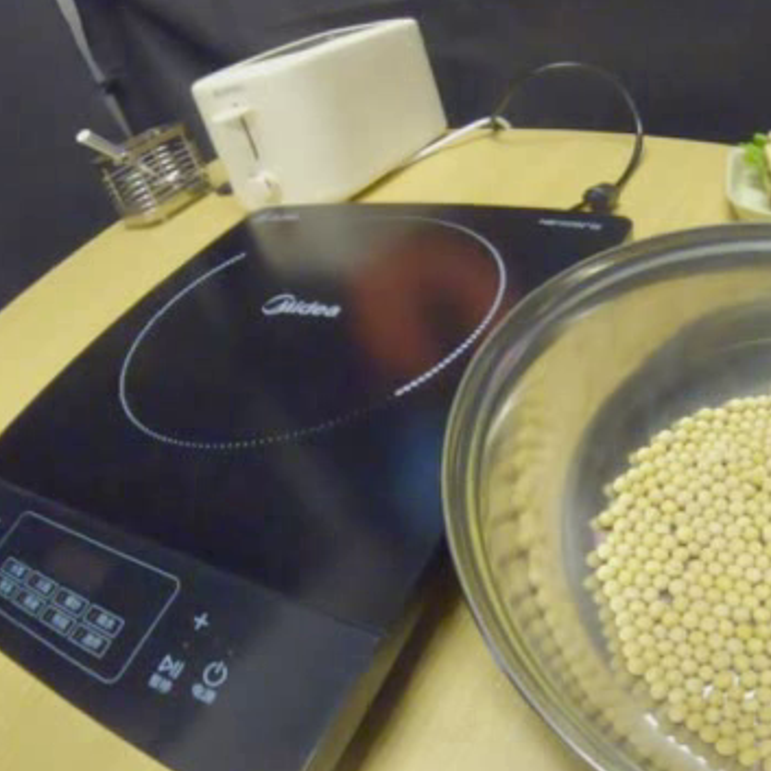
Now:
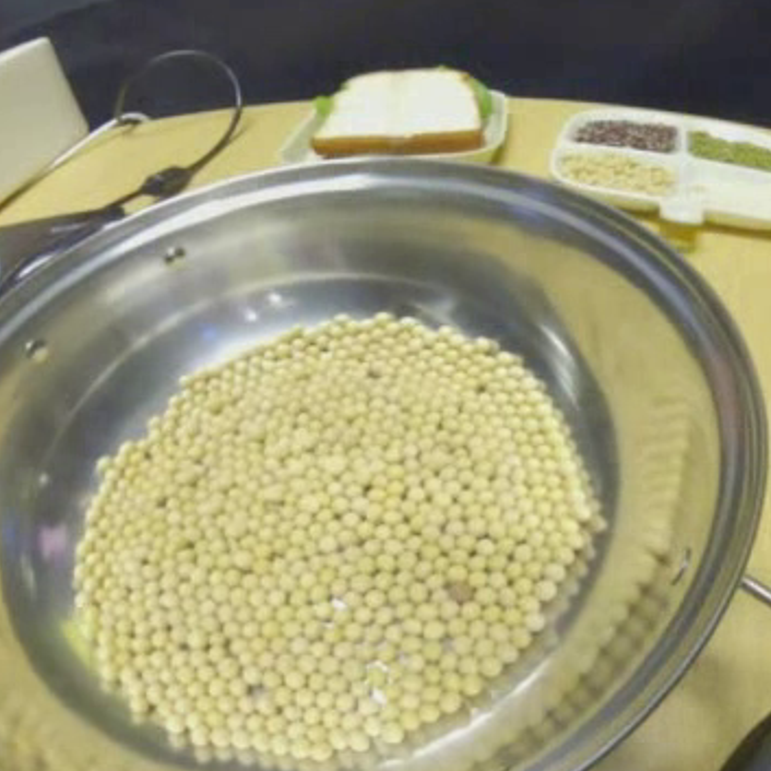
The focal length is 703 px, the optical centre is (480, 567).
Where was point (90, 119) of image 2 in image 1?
[452, 114]
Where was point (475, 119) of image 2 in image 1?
out of view
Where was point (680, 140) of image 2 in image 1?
out of view
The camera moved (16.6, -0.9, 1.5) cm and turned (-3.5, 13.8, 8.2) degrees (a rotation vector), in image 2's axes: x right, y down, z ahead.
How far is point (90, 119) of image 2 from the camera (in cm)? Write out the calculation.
Match in image 1: (452, 114)
Lens distortion: too large to triangulate
Depth ≈ 49.4 cm
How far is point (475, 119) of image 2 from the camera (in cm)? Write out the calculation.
Match in image 1: out of view, so can't triangulate
Depth ≈ 36.8 cm
